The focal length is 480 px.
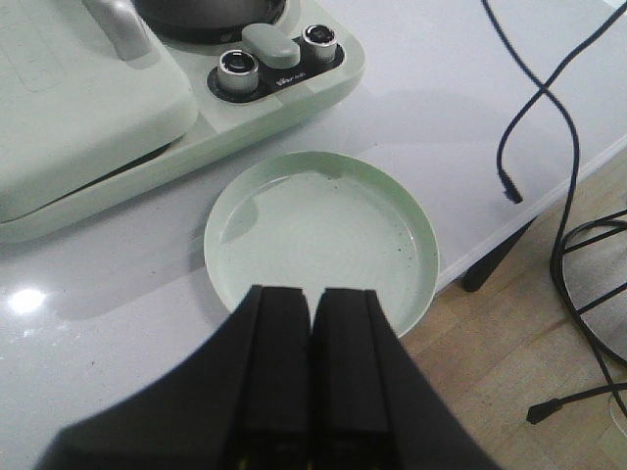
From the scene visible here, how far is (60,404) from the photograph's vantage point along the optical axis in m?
0.311

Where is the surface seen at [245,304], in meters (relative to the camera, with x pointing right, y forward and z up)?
(-0.015, 0.104, -0.020)

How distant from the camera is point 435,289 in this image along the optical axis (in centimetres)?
36.7

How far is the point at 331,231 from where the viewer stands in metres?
0.403

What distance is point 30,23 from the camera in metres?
0.344

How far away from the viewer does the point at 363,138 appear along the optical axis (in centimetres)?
47.5

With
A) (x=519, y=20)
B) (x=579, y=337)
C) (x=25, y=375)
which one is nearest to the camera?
(x=25, y=375)

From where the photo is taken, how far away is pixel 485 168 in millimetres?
472

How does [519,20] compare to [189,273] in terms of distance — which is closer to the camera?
[189,273]

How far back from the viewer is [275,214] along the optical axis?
40.5cm

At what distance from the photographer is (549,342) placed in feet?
4.080

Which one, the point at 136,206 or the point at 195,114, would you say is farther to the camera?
the point at 136,206

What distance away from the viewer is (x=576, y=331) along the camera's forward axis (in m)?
1.271

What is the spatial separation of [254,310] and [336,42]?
372mm

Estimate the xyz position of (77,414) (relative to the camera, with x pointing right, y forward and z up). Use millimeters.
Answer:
(-151, 310, -129)

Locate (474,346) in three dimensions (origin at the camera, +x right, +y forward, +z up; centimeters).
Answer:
(40.3, 121.5, -33.4)

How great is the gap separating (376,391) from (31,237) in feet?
1.093

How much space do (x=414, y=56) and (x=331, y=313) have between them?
0.508m

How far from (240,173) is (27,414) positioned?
235 mm

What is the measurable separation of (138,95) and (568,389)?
1.243 m

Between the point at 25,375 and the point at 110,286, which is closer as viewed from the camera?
the point at 25,375

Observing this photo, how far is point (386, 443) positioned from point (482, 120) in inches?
19.18

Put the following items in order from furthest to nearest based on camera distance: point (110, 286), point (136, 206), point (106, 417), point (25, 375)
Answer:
point (136, 206) → point (110, 286) → point (25, 375) → point (106, 417)
